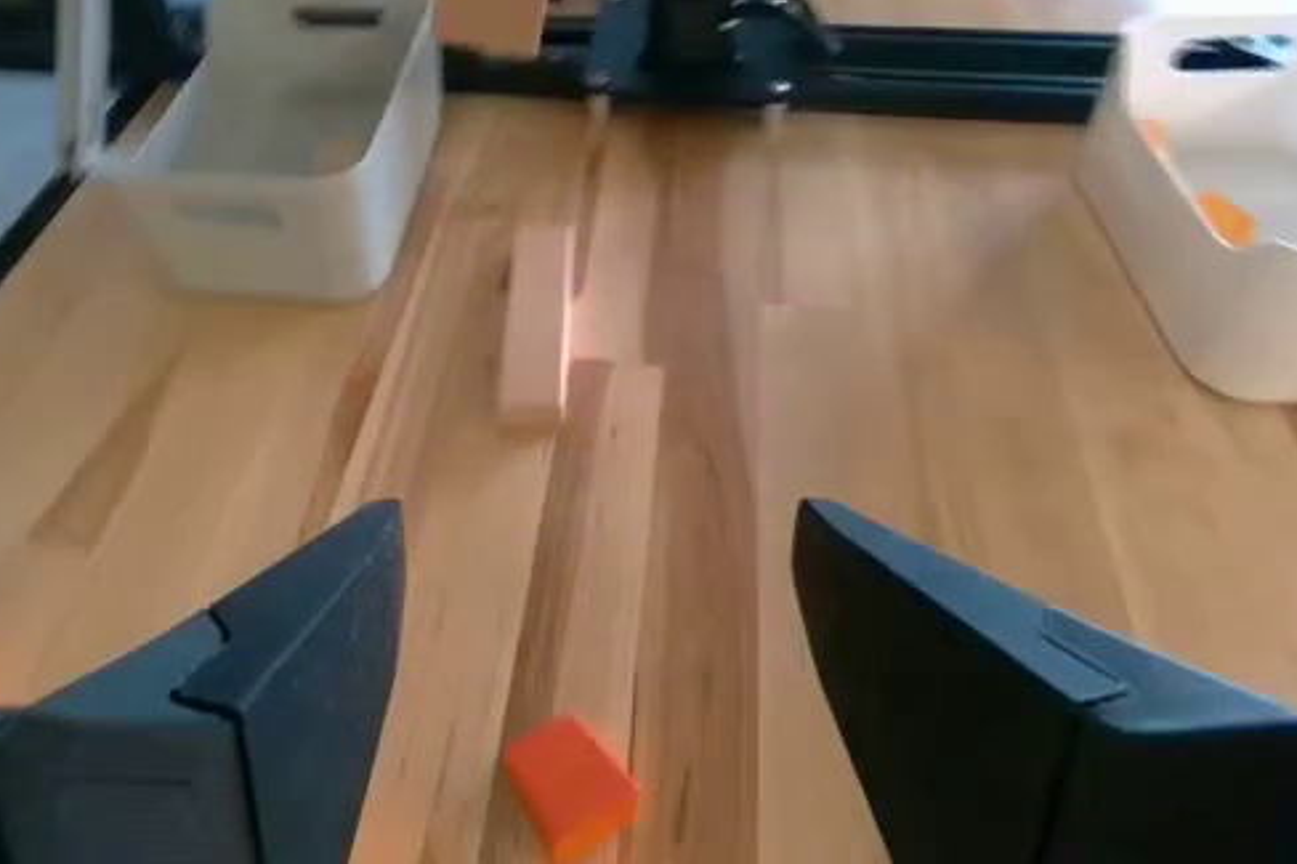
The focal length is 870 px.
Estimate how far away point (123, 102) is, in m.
0.553
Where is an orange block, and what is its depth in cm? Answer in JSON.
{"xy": [578, 788], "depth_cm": 26.7}
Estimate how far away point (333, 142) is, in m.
0.522
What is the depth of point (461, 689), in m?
0.308
